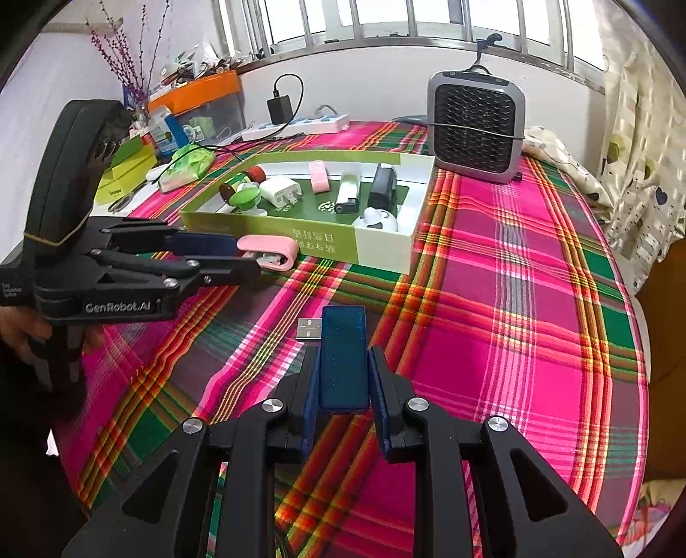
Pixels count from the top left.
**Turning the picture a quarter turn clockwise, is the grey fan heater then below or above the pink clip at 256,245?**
below

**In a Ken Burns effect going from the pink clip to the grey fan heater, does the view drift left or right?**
right

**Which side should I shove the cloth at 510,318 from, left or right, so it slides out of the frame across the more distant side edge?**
right

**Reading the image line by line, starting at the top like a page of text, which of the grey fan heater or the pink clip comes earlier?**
the grey fan heater

